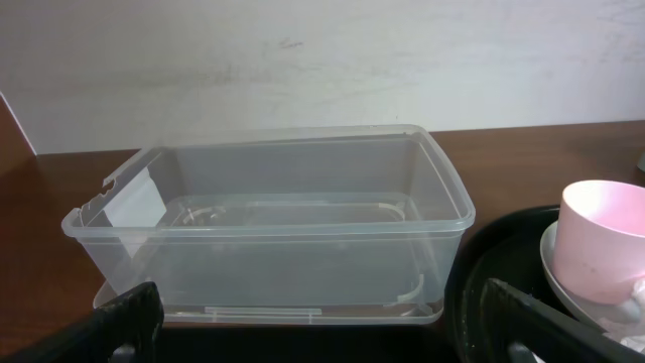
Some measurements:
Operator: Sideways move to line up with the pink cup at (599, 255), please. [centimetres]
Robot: 21.3cm to the right.
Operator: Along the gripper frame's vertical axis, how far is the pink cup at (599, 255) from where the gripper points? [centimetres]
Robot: 8.8cm down.
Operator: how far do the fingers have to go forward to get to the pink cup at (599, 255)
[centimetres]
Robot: Approx. 12.9cm.
